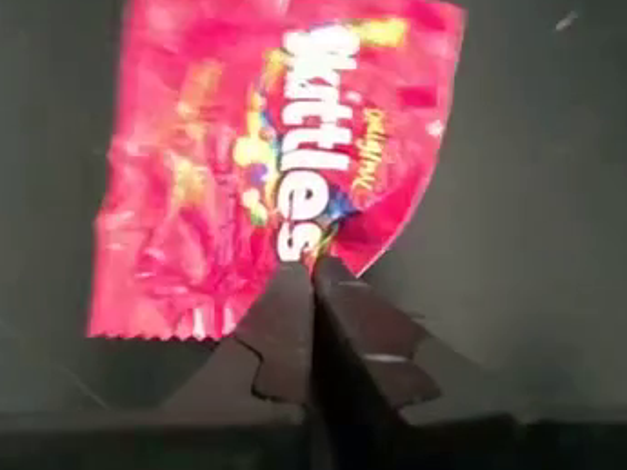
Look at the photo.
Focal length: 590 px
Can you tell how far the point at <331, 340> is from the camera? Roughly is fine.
Around 9 cm.
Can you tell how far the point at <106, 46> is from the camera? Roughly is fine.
Around 14 cm.
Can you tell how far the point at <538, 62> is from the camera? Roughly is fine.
Around 14 cm.
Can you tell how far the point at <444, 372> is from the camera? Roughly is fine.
Around 7 cm.
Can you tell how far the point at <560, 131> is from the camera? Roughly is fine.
Around 14 cm.
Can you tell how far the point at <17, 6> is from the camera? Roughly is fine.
Around 14 cm.
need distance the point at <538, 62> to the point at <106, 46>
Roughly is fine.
About 10 cm apart.
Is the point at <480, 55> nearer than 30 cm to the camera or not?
Yes
